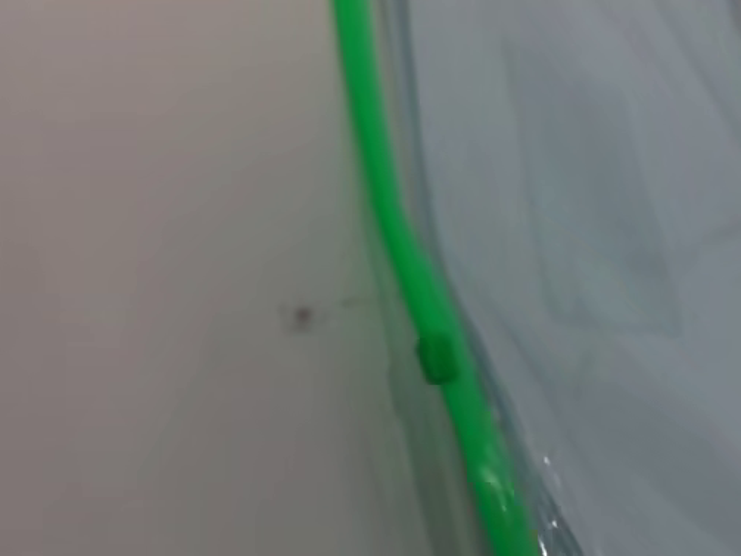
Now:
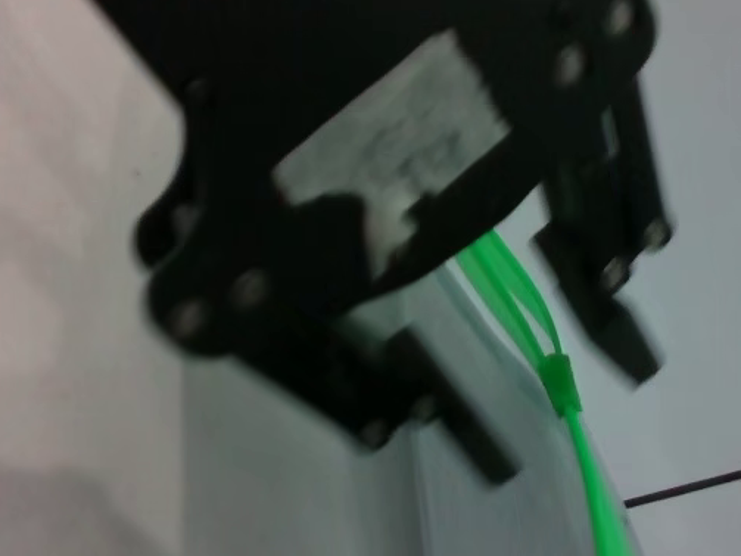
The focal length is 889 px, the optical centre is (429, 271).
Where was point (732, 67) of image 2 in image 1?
out of view
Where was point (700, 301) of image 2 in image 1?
out of view
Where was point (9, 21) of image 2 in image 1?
out of view
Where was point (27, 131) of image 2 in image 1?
out of view
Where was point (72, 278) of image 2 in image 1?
out of view
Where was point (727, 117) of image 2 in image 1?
out of view
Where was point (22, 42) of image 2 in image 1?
out of view
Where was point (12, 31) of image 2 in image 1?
out of view
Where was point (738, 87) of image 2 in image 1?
out of view
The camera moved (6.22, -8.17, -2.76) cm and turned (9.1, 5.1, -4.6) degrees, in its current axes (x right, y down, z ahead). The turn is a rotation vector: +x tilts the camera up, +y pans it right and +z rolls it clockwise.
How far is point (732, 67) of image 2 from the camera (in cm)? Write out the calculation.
In image 1: out of view, so can't triangulate
Estimated depth ≈ 43.1 cm
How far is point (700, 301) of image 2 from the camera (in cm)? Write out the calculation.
In image 1: out of view, so can't triangulate
Estimated depth ≈ 42.0 cm
